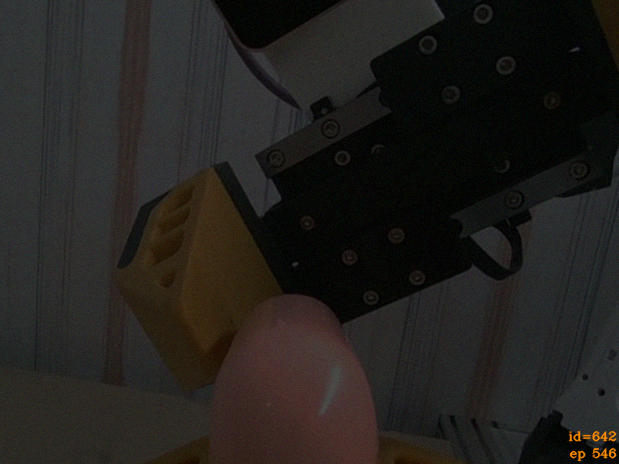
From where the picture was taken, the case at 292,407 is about 6.0 cm away.
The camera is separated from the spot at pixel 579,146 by 16.4 cm.
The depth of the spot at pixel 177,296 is 10.3 cm.
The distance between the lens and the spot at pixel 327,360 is 6.5 cm.
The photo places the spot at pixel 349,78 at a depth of 17.7 cm.
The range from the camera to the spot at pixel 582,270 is 72.2 cm.
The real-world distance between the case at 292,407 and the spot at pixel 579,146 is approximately 14.0 cm.
